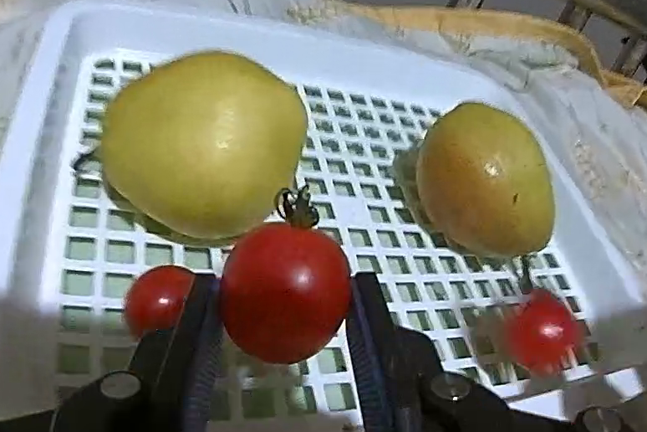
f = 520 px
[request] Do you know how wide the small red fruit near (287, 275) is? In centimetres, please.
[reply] Roughly 3 cm.
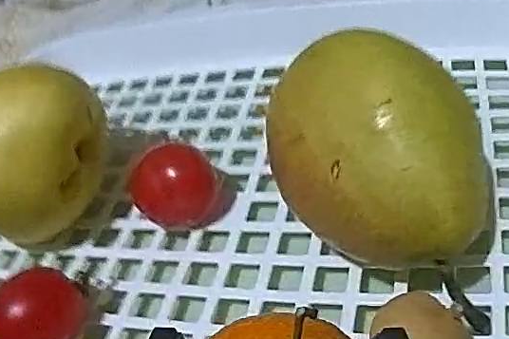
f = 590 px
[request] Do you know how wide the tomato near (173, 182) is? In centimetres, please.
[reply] Roughly 3 cm.
